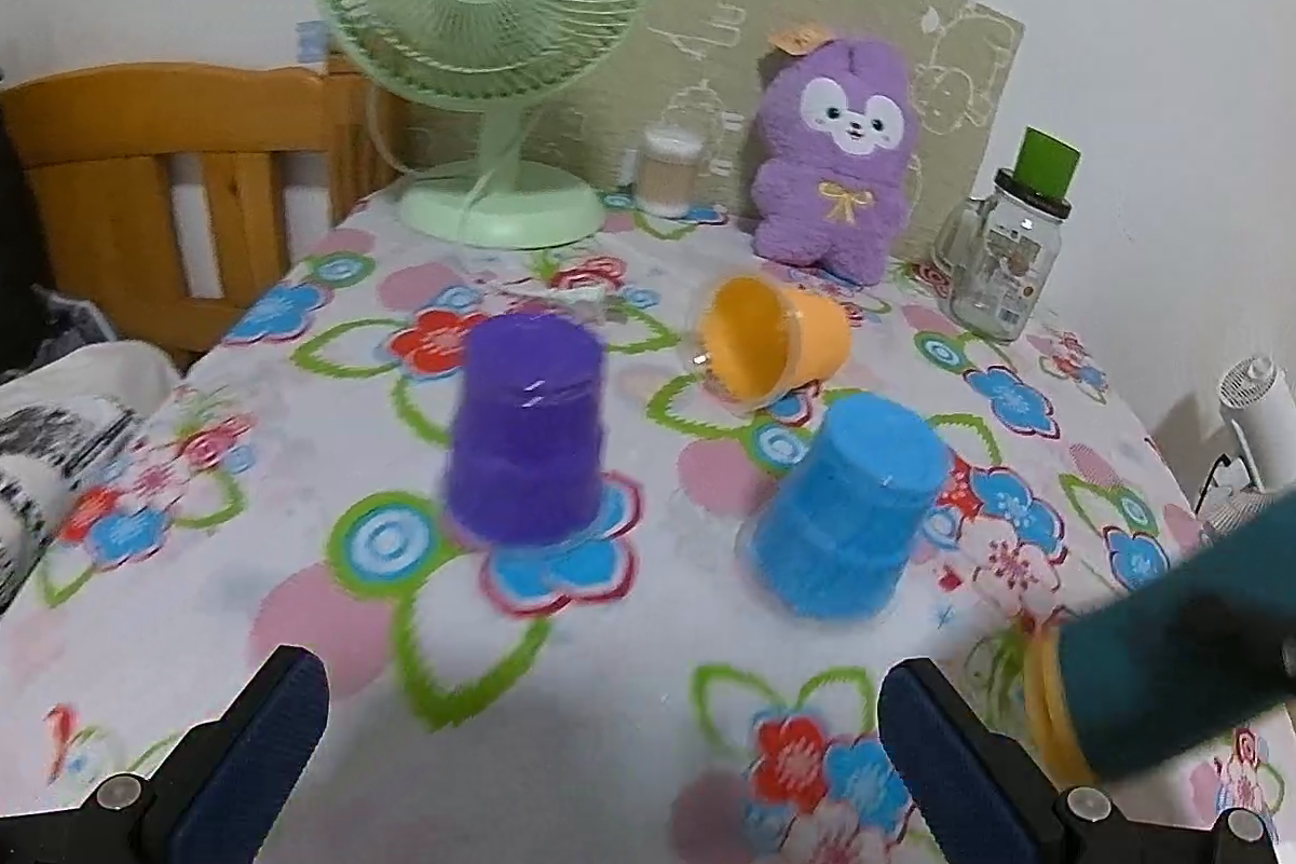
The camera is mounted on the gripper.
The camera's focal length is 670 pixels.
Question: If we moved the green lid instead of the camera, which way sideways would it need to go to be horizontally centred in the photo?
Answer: Left.

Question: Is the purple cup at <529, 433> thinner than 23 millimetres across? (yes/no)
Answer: No.

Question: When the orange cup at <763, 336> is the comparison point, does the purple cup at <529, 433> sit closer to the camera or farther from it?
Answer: Closer.

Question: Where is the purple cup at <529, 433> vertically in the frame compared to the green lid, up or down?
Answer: Down.

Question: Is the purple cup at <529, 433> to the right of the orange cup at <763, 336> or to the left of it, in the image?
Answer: Left.

